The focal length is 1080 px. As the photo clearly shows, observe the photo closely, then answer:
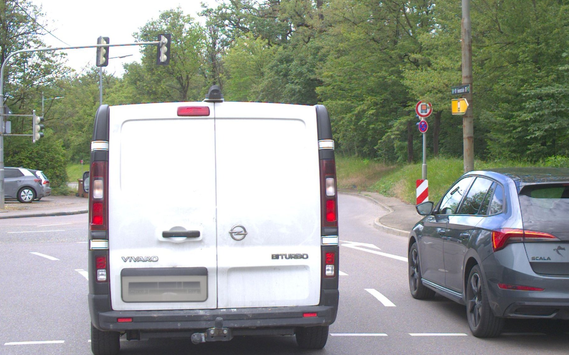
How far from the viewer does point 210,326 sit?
7.39m

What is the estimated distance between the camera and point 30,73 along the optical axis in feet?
183

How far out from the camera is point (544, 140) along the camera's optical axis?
106 feet

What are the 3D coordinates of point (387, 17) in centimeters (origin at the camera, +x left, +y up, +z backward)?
(-539, 831, -5640)

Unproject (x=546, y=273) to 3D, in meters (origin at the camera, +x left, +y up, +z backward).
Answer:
(-2.01, -0.73, -8.28)

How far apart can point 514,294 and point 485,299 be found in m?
0.75

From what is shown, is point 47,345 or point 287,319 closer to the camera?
point 287,319

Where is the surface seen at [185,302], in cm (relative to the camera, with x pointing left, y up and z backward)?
(68, -85, -735)

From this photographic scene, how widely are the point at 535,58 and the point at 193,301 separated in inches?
980

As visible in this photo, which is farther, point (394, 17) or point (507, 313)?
point (394, 17)

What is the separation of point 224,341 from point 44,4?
53.3 metres

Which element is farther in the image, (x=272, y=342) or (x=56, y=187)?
(x=56, y=187)

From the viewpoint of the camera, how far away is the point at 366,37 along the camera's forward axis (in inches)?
2177

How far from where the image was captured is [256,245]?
744 cm

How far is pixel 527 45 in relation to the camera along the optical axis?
3163cm

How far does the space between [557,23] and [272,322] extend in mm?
25390

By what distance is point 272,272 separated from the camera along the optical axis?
7.47 m

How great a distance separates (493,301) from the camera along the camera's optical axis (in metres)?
8.95

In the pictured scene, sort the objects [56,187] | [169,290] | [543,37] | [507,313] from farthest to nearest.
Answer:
1. [56,187]
2. [543,37]
3. [507,313]
4. [169,290]

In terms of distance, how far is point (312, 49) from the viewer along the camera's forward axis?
240 ft

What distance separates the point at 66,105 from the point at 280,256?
50.7 m

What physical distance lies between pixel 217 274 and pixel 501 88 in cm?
2538

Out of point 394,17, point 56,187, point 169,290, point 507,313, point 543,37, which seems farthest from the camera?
point 394,17
